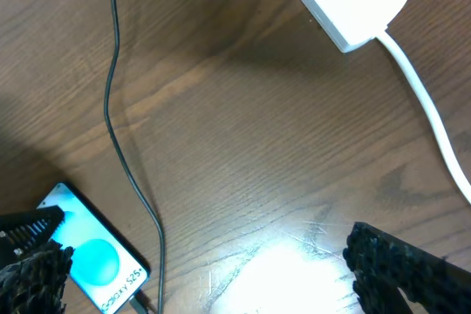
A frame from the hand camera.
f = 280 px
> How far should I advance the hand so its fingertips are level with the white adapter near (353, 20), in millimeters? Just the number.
205
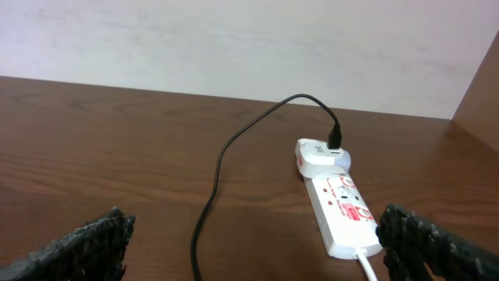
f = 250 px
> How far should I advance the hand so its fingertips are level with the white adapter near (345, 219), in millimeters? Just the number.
154
